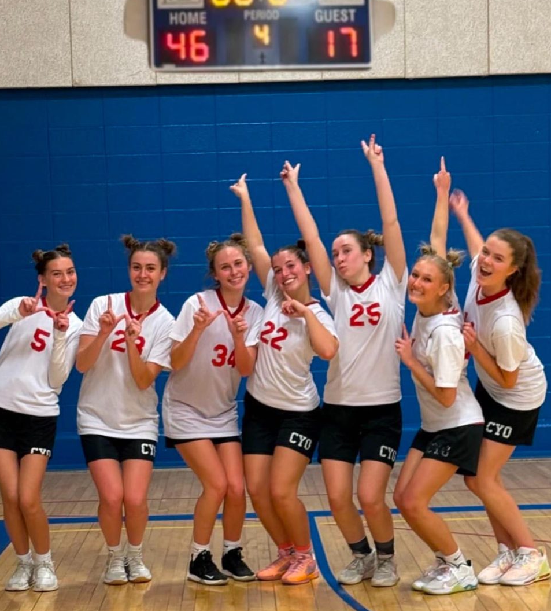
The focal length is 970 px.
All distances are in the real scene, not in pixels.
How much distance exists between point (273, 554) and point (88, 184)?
381 cm

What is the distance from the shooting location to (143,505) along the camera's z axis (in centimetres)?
466

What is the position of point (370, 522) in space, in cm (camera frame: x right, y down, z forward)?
(45, 102, 455)

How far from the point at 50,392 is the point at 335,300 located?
4.83 feet

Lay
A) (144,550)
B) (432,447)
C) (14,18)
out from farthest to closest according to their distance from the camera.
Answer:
(14,18) > (144,550) > (432,447)

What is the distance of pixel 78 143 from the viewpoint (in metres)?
7.85

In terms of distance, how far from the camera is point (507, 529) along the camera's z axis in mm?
4628

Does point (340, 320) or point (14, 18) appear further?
point (14, 18)

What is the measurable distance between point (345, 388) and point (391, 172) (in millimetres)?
3663

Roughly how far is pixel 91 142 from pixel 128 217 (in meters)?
0.68

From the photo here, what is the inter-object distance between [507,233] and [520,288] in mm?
267

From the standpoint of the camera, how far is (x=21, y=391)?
466 cm

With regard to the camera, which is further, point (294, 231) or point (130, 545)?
point (294, 231)

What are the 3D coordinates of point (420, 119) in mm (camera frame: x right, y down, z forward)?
(1176, -1512, 7872)

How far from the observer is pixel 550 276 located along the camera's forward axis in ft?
26.0

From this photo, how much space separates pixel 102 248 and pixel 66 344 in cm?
329

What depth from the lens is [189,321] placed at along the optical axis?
4.68 m

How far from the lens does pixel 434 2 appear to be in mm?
7745

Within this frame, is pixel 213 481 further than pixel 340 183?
No

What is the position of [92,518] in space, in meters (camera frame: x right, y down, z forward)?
(-1.17, 1.37, 6.18)

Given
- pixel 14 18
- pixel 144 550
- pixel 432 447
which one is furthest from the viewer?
pixel 14 18

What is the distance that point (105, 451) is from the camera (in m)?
4.67

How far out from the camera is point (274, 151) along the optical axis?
7887 millimetres
